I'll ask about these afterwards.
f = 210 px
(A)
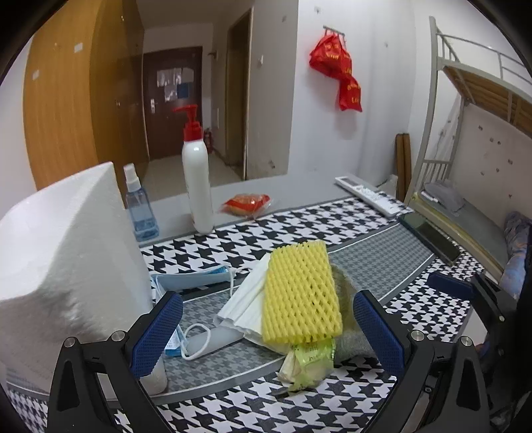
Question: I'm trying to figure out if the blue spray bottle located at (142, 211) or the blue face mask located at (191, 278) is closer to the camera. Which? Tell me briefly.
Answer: Going with the blue face mask.

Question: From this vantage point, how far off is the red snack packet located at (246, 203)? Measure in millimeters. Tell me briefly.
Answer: About 366 mm from the camera.

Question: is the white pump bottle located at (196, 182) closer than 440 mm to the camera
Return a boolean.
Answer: True

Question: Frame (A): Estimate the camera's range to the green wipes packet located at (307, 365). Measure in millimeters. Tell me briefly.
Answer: Its depth is about 137 mm.

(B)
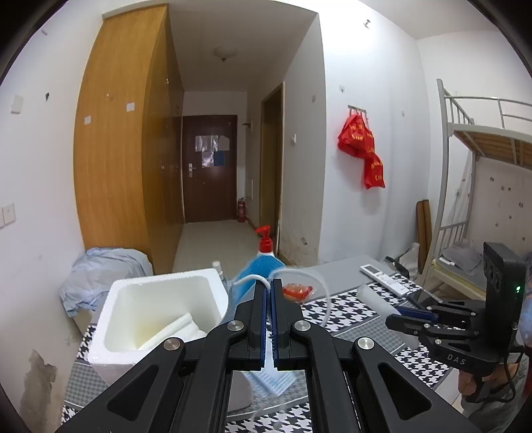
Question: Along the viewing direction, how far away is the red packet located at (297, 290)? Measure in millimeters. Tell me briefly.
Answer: About 500 mm.

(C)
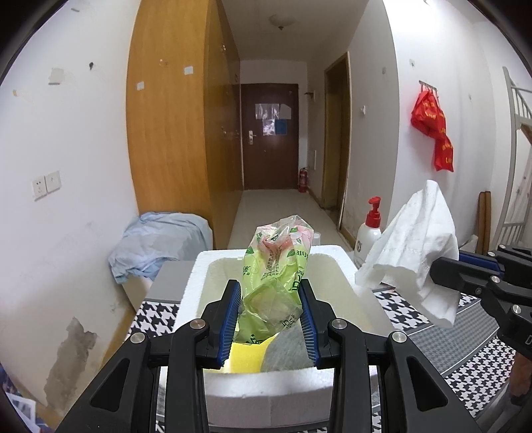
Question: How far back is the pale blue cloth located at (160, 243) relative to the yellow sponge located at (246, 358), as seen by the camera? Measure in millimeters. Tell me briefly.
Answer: About 805 mm further away.

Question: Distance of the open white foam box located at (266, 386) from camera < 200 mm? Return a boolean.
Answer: True

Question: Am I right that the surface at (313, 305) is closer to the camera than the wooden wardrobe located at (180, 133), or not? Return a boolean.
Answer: True

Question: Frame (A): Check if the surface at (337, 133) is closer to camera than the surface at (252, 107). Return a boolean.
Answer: True

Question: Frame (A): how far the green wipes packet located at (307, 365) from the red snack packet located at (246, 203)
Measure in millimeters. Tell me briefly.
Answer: Somewhere around 287 mm.

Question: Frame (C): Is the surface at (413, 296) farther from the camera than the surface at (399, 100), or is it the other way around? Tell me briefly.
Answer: The surface at (399, 100) sits farther back.

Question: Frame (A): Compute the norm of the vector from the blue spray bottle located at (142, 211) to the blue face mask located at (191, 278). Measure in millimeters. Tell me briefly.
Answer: About 161 mm, straight-line.

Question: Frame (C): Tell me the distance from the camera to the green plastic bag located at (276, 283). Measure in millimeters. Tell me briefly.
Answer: 97 mm.

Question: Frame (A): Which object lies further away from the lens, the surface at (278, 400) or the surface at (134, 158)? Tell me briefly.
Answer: The surface at (134, 158) sits farther back.

